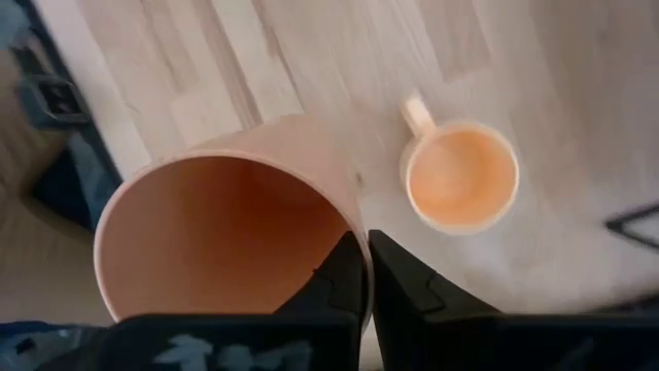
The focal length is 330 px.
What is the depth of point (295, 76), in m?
0.34
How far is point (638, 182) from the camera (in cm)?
32.8
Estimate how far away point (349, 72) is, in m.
0.34
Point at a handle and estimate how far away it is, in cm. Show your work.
Pixel: (417, 116)
Edge pixels: (408, 99), (427, 134)
Apparent size = √((427 − 408)² + (134 − 99)²) = 40 px
Actual size ≈ 3.2 cm
Depth = focal length × actual size ÷ apparent size = 330 × 3.2 ÷ 40 = 26.4 cm
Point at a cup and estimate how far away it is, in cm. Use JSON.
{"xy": [458, 161], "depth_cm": 33.1}
